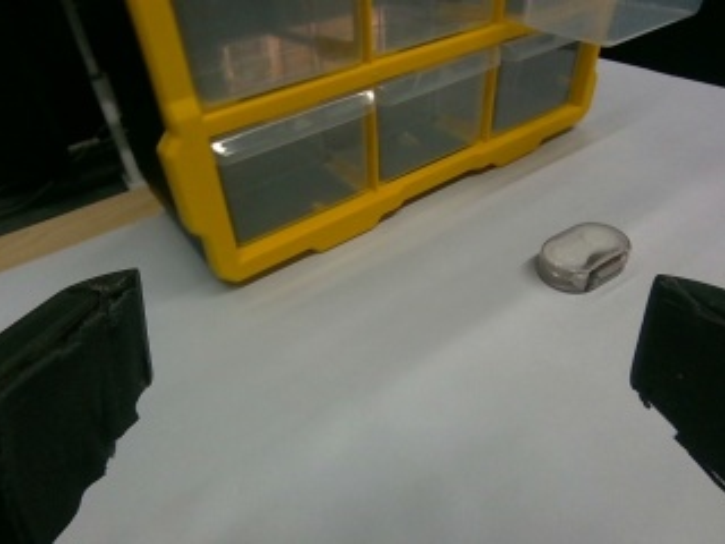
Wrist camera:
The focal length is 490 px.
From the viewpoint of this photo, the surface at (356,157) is 0.356 m away.
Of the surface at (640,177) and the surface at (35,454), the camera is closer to the surface at (35,454).
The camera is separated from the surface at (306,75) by 0.298 m.
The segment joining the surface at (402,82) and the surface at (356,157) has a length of 0.059 m.
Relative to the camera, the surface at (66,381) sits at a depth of 0.064 m.
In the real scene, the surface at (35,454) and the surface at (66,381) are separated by 0.009 m, point to point.
